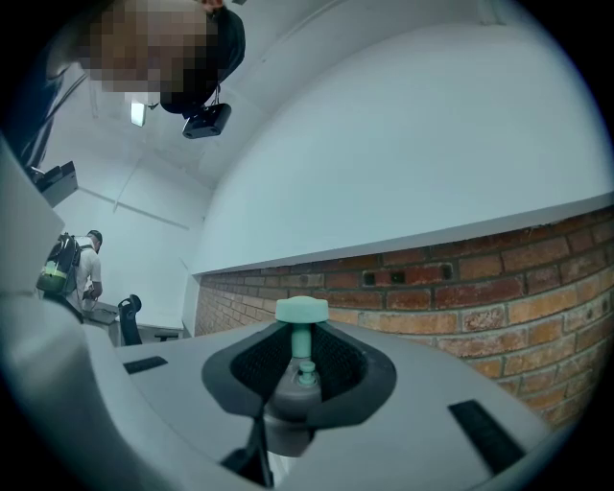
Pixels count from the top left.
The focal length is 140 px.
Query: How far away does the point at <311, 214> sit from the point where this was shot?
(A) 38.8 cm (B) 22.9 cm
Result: A
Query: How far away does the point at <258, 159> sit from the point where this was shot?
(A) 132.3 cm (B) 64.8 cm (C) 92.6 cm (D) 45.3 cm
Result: C
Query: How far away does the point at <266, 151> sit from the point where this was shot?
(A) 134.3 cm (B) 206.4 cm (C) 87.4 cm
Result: C
